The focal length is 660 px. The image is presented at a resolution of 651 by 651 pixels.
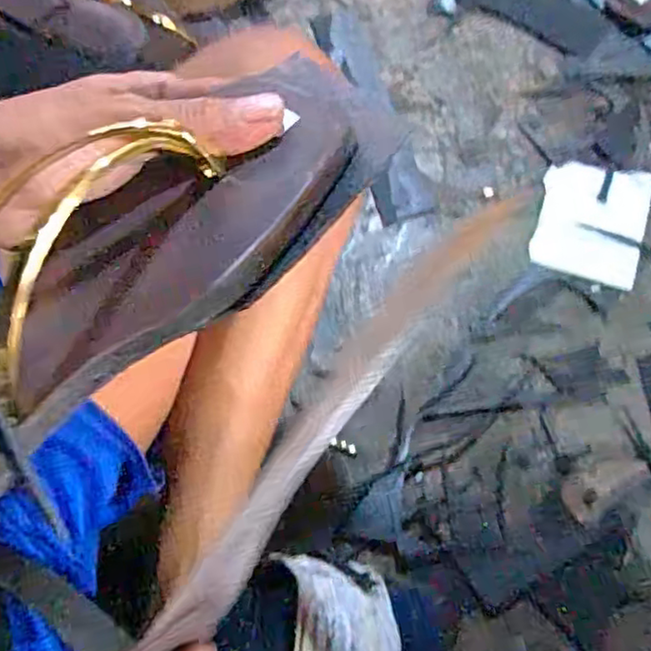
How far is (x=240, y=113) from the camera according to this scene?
9.61 inches

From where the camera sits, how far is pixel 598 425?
0.589 m

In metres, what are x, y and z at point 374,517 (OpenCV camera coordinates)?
(0.041, 0.159, 0.551)

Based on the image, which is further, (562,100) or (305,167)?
(562,100)

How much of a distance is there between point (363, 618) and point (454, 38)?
24.01 inches

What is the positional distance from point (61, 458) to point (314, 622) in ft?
0.676

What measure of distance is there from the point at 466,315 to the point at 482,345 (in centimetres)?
3.2

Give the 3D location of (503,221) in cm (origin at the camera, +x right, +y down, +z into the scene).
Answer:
(17.7, -10.4, 65.3)

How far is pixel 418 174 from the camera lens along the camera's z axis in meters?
0.675

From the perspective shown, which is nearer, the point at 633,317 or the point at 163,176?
the point at 163,176

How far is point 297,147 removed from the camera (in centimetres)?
24.4

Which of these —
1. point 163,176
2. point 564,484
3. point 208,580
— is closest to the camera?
point 208,580

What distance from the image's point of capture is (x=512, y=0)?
2.465 feet

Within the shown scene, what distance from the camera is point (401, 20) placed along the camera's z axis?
753mm

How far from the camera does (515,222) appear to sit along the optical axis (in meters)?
0.652

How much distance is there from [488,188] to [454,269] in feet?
0.335

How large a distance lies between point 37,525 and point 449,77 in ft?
1.974

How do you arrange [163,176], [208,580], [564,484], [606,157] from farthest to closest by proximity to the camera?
[606,157] → [564,484] → [163,176] → [208,580]

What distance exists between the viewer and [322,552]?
53.9cm

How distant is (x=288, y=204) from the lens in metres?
0.238

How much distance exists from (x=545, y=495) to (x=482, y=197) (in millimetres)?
295

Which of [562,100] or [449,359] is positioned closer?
[449,359]

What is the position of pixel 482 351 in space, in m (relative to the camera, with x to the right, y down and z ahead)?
(0.144, 0.023, 0.605)
